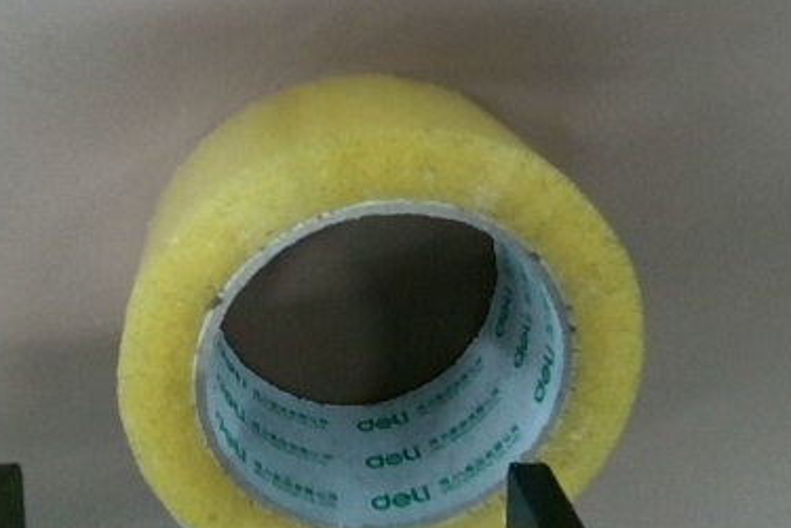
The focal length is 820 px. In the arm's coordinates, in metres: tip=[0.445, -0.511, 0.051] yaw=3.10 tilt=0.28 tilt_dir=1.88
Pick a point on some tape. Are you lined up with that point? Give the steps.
Tape: at (376, 495)
Going straight down, the gripper lands at: (259, 353)
Offset right in the image ≈ 0.025 m
Offset up in the image ≈ -0.017 m
Image right, in the arm's axes = (cos(yaw), sin(yaw)) = (cos(3.10), sin(3.10)) = (-0.999, 0.042)
Image up, in the arm's axes = (-sin(yaw), cos(yaw)) = (-0.042, -0.999)
Move = offset right · image right + offset up · image up = 0.025 · (-0.999, 0.042) + (-0.017) · (-0.042, -0.999) = (-0.024, 0.018) m
Target = tip + move = (0.445, -0.511) + (-0.024, 0.018) = (0.421, -0.493) m
Distance to move = √((-0.024)² + 0.018²) = 0.030 m
Lined up (within 0.02 m)? 0.030 ≥ 0.02, so no
